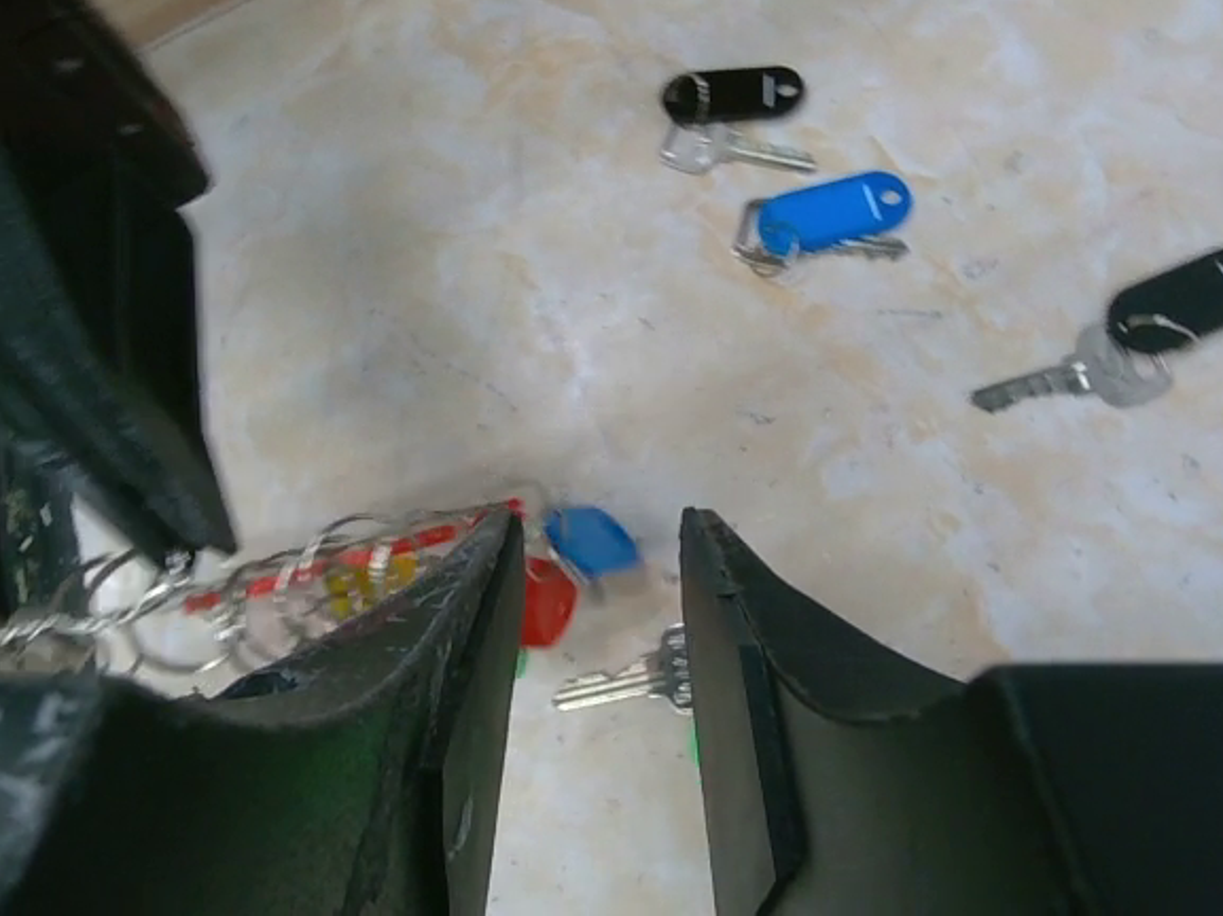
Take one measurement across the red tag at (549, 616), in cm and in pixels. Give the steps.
Real size: about 2.5 cm
Edges: (548, 647), (553, 560)
Size in pixels = sqrt((553 - 548)^2 + (647 - 560)^2) = 87 px
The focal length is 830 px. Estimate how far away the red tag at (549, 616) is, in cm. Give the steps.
Distance = focal length * real size / size in pixels = 830 * 2.5 / 87 = 23.9 cm
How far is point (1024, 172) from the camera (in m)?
0.26
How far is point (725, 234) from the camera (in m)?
0.27
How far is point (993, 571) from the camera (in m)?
0.23
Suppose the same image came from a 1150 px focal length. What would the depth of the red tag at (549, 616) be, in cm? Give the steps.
Distance = focal length * real size / size in pixels = 1150 * 2.5 / 87 = 33.0 cm
